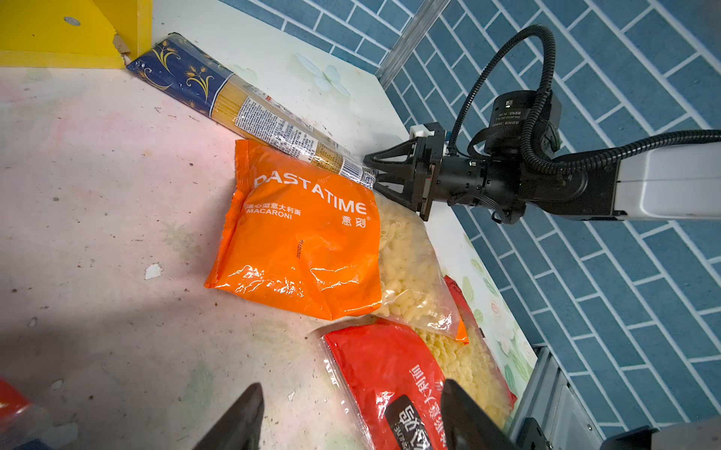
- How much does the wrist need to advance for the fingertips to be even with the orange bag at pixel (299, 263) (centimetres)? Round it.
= 12
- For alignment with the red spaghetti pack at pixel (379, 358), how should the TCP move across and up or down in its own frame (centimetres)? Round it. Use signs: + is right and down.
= [3, 10]
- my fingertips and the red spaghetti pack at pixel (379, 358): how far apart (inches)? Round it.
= 6
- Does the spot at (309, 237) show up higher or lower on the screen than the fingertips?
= higher
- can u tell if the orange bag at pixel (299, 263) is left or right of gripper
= left
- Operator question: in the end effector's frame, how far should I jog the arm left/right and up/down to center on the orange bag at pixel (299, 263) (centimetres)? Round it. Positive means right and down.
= [-4, 2]
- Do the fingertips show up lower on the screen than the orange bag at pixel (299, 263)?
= yes
